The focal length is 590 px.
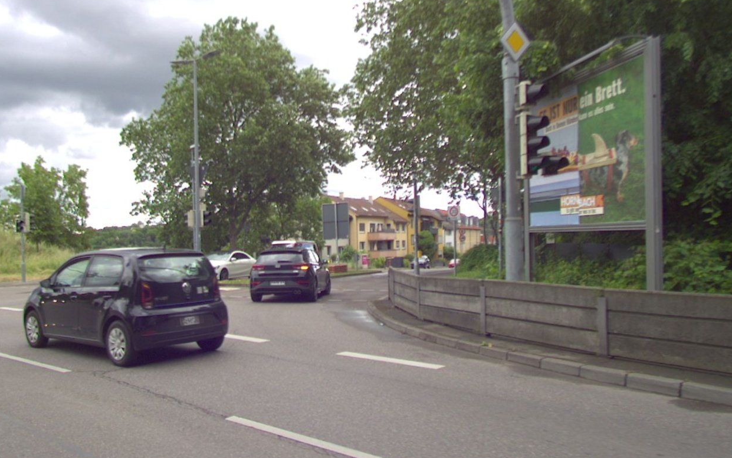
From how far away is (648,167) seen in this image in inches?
379

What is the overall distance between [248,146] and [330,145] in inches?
394

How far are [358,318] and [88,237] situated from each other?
139ft

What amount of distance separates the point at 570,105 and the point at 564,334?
18.2 ft

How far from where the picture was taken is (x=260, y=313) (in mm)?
7206

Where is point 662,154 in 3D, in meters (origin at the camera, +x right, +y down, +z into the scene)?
(4.32, -1.06, 9.46)

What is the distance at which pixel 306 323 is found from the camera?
10.7 metres

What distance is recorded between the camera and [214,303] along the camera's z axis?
21.6 feet

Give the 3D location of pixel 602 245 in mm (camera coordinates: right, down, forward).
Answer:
(4621, 322, 12500)

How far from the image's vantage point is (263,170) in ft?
127

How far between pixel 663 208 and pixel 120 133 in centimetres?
3993

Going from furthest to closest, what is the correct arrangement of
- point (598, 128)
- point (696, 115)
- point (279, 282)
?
point (279, 282) > point (696, 115) > point (598, 128)

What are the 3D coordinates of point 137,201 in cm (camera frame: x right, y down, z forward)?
(-1600, -188, 3951)

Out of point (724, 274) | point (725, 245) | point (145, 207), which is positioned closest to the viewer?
point (724, 274)

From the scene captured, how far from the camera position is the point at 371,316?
12.0 m

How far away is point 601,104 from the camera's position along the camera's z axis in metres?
10.7

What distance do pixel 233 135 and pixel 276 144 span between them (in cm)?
683

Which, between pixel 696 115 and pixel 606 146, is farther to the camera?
pixel 696 115

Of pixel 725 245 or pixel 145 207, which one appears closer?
pixel 725 245

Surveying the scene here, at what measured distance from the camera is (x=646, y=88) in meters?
9.56

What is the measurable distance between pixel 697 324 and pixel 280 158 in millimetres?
34789

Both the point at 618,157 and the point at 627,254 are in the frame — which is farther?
the point at 627,254

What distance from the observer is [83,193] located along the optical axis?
157 ft
